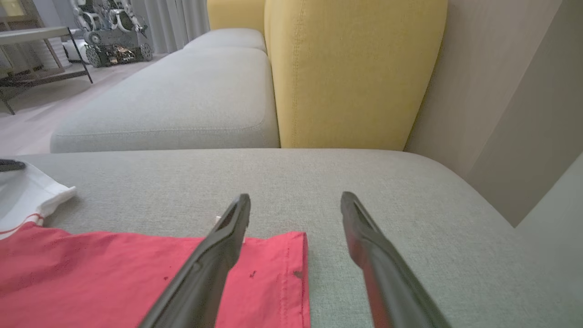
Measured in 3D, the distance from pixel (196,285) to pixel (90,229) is 24.3 cm.
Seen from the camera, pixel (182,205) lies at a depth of 25.9 cm.
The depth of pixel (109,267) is 18.7 cm.
